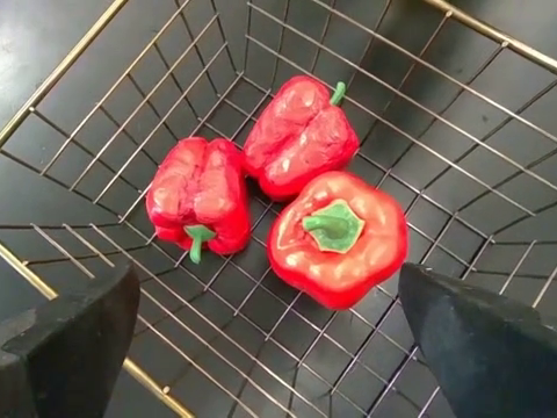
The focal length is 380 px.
need the TCP aimed at the green stem at pixel (335, 100), camera frame up or down?
A) down
B) up
B)
Is the tool tip left of the green stem at pixel (335, 100)?
A) Yes
B) No
A)
how far is the hand from the red bell pepper at pixel (196, 196) at the finger tips
A) 28.6 centimeters
B) 13.2 centimeters
C) 134.2 centimeters
D) 61.9 centimeters
B)
